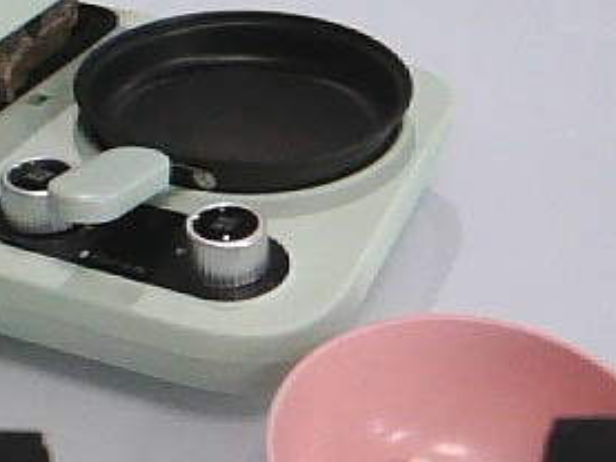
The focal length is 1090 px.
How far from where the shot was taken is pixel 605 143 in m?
0.654

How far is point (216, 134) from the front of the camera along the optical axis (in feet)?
1.735

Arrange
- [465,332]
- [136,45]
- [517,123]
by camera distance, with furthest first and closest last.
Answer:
[517,123] → [136,45] → [465,332]

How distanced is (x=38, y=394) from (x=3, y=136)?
0.132 m

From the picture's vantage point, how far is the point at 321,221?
464 millimetres

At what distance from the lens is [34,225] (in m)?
0.442

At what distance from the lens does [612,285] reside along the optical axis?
1.757 feet

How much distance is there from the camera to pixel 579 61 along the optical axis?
2.455 feet

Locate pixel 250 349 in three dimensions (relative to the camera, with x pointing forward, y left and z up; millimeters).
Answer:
(403, 21, -44)

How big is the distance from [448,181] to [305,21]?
0.388ft

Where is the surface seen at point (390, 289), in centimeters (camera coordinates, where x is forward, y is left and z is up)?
(52.4, -3.9, -2.8)

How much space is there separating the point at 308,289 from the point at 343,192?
0.238 feet

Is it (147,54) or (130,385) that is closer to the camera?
(130,385)

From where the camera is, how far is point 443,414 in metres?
0.413

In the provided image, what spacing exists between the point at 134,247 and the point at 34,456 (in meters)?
0.336

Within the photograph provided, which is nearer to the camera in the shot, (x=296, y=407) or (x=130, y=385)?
(x=296, y=407)

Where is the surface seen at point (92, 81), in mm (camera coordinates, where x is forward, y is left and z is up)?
(535, 106, 74)

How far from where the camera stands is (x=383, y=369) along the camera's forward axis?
0.405 metres

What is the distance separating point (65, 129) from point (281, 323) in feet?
0.582

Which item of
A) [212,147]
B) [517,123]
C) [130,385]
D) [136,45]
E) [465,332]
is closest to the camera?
[465,332]

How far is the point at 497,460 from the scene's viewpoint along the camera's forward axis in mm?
408

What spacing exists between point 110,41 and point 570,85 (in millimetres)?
314

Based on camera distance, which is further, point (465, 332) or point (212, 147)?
point (212, 147)
